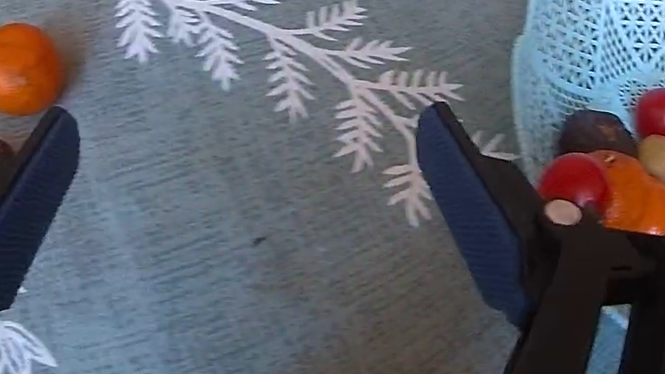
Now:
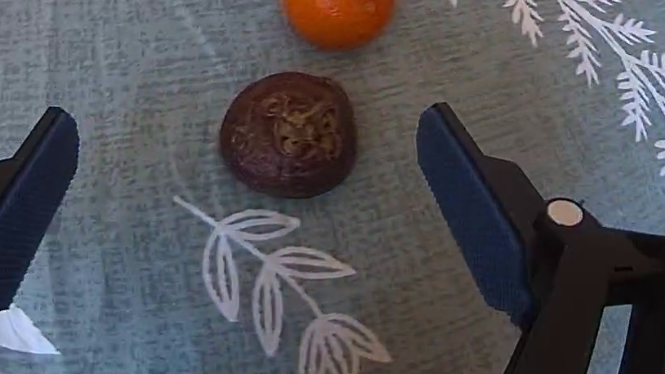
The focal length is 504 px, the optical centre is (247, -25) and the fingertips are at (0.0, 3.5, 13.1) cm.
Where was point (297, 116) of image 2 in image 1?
out of view
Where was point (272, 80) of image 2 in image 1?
out of view
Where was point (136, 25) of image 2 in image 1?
out of view
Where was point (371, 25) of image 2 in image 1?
[31, 94]
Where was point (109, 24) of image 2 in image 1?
out of view
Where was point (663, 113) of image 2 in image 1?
[404, 136]
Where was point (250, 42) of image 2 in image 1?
out of view
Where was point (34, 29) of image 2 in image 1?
out of view
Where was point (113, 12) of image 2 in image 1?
out of view
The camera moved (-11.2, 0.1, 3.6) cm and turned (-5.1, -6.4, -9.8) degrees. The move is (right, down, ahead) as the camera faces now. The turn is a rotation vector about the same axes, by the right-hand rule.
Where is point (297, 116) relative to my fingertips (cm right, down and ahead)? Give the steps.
In image 1: out of view, so can't triangulate
Depth by eye ≈ 13.4 cm
Right of the camera ≈ 1.4 cm
Down from the camera ≈ 3.9 cm
From the fingertips = (right, down, depth) − fingertips = (1.4, 3.9, 13.4) − (0.0, 3.5, 13.1) = (1.4, 0.4, 0.3) cm
Would closing now pinch that exact spot? yes
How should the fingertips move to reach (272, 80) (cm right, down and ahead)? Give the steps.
In image 1: out of view, so can't triangulate
Depth by eye ≈ 14.7 cm
Right of the camera = (x − centre x) × depth ÷ focal length = (272 − 247) × 14.7 ÷ 504 = 0.7 cm
Down from the camera = (y − centre y) × depth ÷ focal length = (80 − (-25)) × 14.7 ÷ 504 = 3.1 cm
From the fingertips = (right, down, depth) − fingertips = (0.7, 3.1, 14.7) − (0.0, 3.5, 13.1) = (0.7, -0.4, 1.6) cm
Would closing now pinch that exact spot? no
